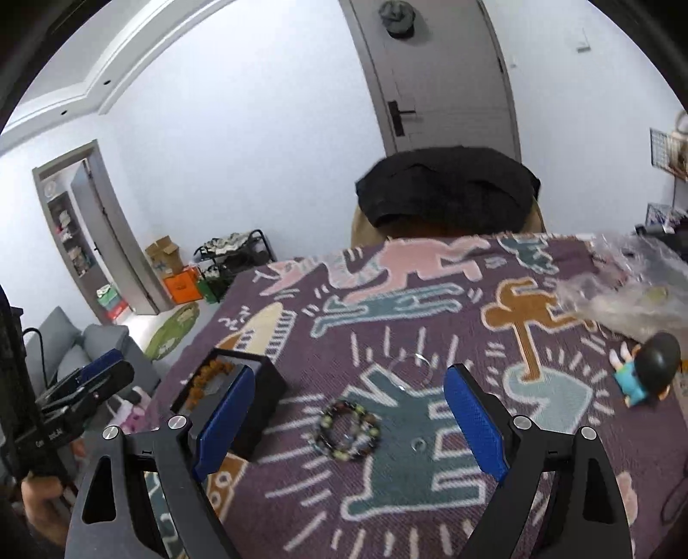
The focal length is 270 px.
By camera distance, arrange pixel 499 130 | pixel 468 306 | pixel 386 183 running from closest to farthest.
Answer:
pixel 468 306, pixel 386 183, pixel 499 130

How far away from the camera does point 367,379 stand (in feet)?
0.980

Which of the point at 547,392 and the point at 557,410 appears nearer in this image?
the point at 557,410

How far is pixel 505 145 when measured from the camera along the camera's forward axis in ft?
4.079

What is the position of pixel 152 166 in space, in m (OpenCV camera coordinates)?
(-1.711, -1.133, 1.632)

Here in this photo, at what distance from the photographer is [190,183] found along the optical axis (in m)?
1.723

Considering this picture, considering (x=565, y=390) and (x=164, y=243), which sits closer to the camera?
(x=565, y=390)

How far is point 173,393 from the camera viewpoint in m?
0.339

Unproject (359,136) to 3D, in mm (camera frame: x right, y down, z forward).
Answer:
(66, -970, 1411)

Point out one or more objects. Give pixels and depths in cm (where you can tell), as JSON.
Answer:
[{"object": "patterned cloth", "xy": [430, 310], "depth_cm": 36.3}, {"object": "beaded bracelet", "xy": [349, 430]}, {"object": "clear plastic bag", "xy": [623, 301]}]

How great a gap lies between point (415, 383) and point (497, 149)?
1.658 m

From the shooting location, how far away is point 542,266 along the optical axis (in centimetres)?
36.2

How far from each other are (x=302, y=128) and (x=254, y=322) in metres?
1.471

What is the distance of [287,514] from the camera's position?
0.594 feet

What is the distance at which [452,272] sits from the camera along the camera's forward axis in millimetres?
423

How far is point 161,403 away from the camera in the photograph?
0.321 metres

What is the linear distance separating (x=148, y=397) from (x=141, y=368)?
0.189 metres

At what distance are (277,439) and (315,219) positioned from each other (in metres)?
1.696
